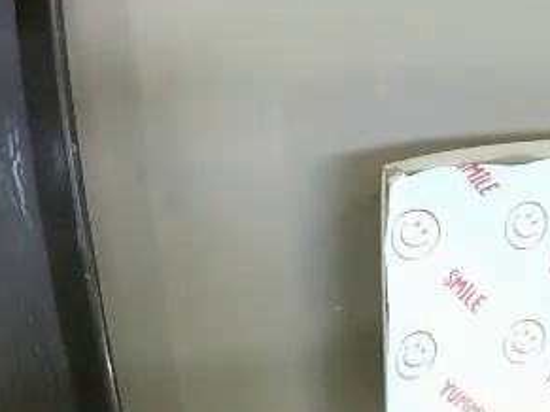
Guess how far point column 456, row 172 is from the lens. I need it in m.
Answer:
0.226 m
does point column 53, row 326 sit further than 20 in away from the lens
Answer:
no
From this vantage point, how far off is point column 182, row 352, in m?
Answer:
0.222 m
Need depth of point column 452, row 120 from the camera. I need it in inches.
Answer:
8.9 in
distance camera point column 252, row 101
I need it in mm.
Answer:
216 mm
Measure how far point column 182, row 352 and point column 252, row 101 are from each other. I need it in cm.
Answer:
8.5 cm
